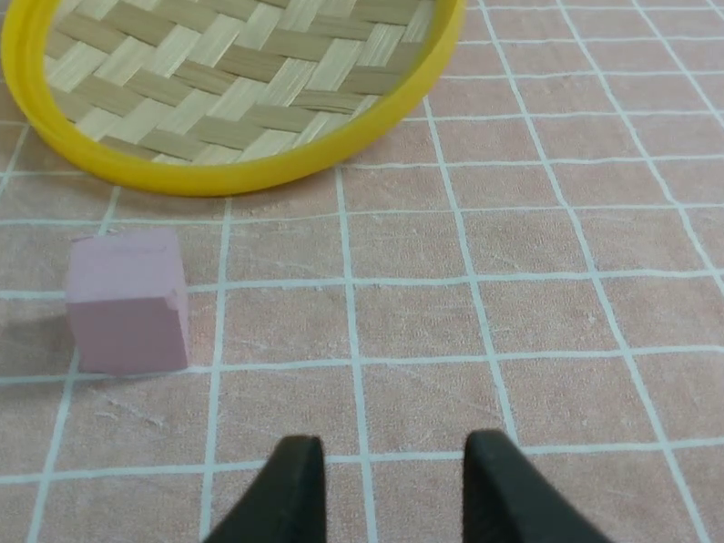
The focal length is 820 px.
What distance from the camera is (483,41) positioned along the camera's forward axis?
466 mm

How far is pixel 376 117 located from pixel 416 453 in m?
0.151

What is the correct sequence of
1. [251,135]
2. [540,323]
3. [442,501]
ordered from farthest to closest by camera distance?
[251,135] > [540,323] > [442,501]

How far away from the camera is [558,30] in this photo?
1.566ft

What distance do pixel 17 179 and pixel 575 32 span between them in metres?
0.310

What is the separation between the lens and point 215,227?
1.112 ft

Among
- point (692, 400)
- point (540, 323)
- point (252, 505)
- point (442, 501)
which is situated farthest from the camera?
point (540, 323)

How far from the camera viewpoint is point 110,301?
0.257 meters

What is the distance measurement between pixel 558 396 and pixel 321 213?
0.128 meters

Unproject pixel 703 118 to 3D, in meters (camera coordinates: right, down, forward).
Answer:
(0.167, -0.075, 0.408)

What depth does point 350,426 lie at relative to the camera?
0.263 m

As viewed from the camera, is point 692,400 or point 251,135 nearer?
point 692,400

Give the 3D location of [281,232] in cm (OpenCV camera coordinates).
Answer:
(-3.3, -1.6, 33.6)

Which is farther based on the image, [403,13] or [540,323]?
[403,13]

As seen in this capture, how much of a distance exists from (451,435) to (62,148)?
0.713 feet

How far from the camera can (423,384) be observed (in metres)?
0.277

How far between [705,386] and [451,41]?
0.605 ft

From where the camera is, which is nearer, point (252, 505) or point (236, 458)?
point (252, 505)

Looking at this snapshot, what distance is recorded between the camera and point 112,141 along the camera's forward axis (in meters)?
0.376

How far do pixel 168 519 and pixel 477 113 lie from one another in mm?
254

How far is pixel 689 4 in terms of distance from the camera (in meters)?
0.507

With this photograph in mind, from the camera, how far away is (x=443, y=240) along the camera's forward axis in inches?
13.19

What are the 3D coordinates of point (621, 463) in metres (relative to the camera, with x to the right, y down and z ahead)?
(0.080, 0.059, 0.254)
